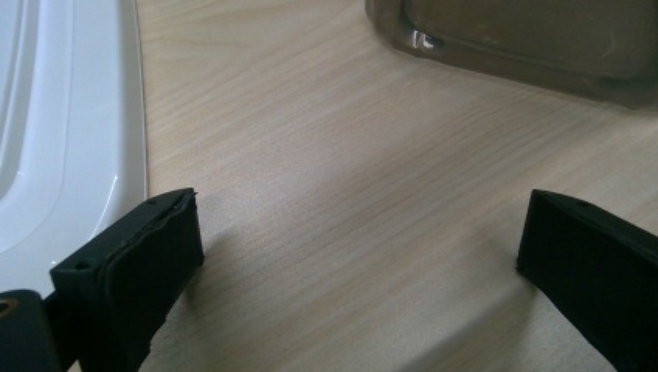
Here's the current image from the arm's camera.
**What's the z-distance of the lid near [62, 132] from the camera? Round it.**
About 4 inches.

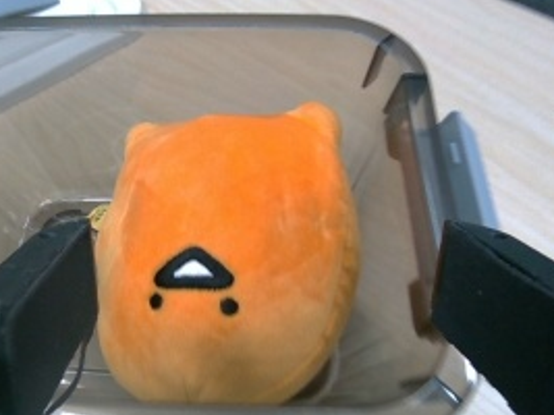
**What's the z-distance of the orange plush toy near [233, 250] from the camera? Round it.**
About 6 inches.

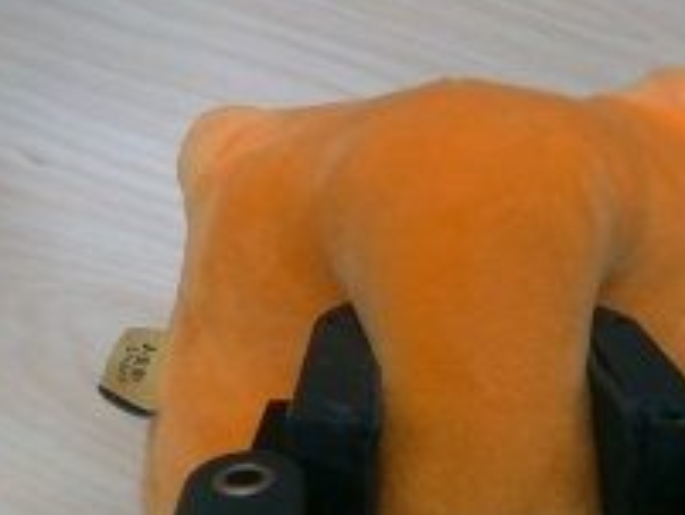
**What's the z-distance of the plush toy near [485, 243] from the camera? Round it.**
About 4 inches.

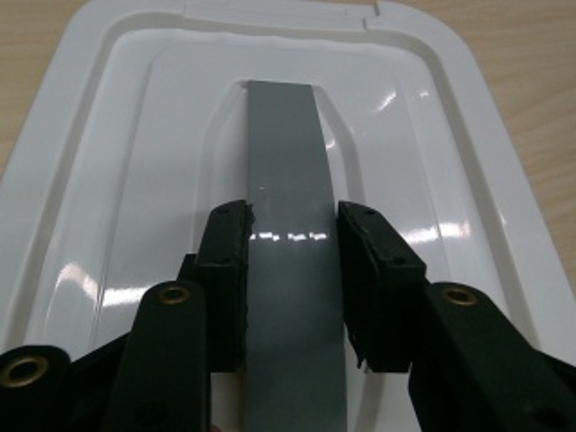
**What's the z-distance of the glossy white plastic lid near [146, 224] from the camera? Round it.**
About 5 inches.

